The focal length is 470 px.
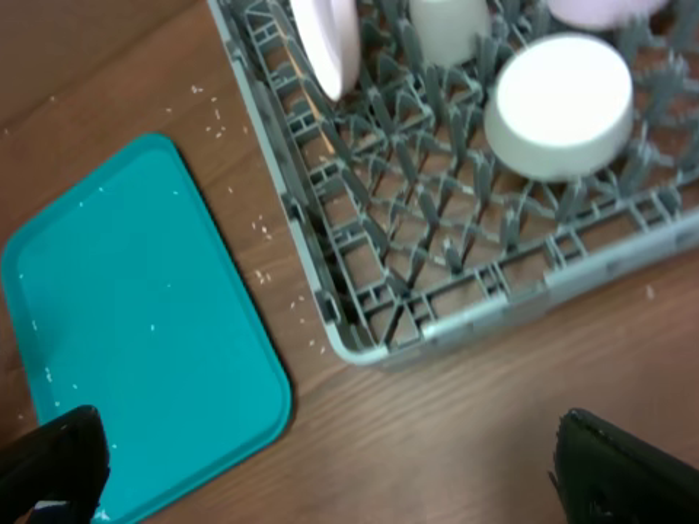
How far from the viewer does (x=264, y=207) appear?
1.751ft

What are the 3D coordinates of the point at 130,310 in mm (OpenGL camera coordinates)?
(-261, -58, -550)

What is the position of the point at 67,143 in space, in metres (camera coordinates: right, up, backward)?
(-0.397, 0.167, -0.645)

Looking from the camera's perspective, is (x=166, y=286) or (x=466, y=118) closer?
(x=466, y=118)

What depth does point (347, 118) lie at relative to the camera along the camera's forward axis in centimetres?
51.0

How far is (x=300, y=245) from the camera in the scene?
1.309 ft

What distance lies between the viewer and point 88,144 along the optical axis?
2.075 feet

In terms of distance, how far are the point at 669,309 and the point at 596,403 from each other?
0.099 metres

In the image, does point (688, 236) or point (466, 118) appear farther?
point (466, 118)

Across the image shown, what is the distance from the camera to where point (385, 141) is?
0.499 meters

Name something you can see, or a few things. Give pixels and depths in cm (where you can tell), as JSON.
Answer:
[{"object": "rack", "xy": [452, 315]}, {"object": "bowl", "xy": [559, 106], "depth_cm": 38.3}]

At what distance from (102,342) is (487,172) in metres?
0.471

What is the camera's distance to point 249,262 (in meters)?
0.523

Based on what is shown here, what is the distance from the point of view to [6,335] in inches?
23.55

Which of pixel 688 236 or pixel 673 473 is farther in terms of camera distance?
pixel 688 236

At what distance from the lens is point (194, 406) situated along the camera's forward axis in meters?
0.500

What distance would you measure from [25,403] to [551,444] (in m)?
0.596

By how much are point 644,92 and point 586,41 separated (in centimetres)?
10.6
